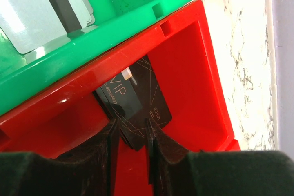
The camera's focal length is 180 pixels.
the black plastic card @ (x=137, y=104) distance from viewpoint: 17.2 cm
left/right shift for the black plastic card @ (x=137, y=104): right 0.4 cm
